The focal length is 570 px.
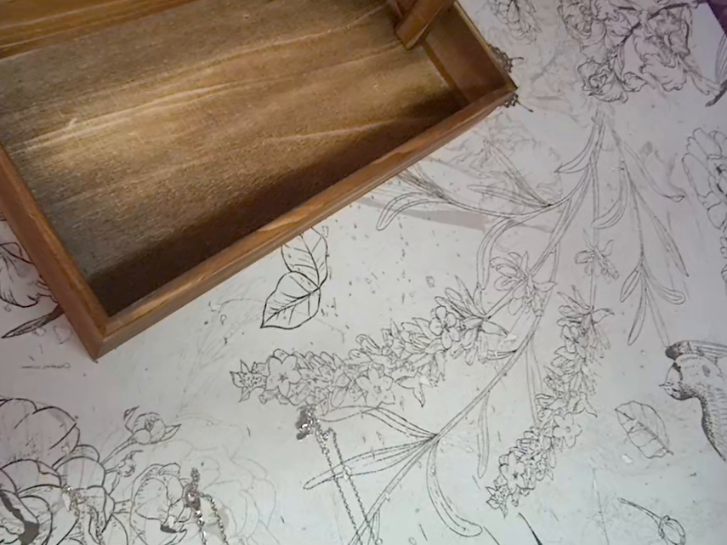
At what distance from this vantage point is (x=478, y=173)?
404mm

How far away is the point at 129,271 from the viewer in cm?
25.8

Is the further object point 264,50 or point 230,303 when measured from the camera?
point 264,50

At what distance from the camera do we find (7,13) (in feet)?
0.797

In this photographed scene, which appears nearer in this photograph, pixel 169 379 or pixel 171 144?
pixel 169 379

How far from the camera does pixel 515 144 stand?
1.424 ft

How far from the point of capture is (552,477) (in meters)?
0.345

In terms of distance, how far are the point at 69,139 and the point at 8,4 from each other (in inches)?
2.29

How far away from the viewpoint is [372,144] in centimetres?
36.2

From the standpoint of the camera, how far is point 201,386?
10.25 inches

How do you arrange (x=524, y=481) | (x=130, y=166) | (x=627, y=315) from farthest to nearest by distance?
(x=627, y=315)
(x=524, y=481)
(x=130, y=166)

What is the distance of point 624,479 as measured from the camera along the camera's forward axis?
37.2 cm

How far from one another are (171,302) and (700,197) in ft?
1.528

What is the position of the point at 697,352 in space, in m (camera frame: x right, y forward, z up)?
(0.237, 0.451, -0.056)

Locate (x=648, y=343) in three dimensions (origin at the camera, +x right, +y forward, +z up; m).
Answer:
(0.194, 0.429, -0.047)

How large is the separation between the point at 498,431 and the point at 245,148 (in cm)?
20.8

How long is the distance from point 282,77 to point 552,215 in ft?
0.687

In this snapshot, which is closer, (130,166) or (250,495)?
(250,495)

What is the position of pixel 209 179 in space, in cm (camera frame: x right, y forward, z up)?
(-8.3, 29.7, 4.6)

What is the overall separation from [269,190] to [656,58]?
0.430 meters

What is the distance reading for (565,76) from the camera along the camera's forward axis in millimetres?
495

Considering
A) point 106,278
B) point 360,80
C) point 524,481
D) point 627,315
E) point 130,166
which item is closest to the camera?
point 106,278

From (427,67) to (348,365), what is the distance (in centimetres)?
21.4
